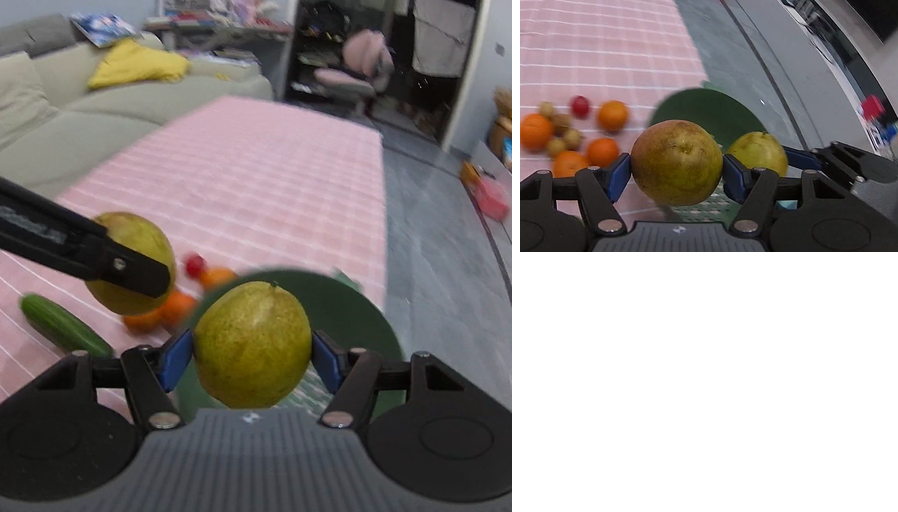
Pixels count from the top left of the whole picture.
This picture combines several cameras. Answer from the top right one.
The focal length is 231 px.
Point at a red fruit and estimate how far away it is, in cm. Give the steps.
Position in the image: (580, 106)
Endpoints: (580, 95), (580, 119)
Span in pixels = 119 - 95 = 24 px
Actual span ≈ 3.1 cm
Depth = focal length · actual span / span in pixels = 231 · 3.1 / 24 = 29.8 cm
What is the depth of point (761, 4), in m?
1.715
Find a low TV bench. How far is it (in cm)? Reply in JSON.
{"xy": [786, 46], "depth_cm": 152.0}
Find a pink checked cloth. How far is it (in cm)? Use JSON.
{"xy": [553, 20], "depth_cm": 38.0}
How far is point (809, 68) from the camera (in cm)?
135.0
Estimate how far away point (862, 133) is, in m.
0.995
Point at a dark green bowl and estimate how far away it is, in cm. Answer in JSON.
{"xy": [709, 110], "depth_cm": 33.2}
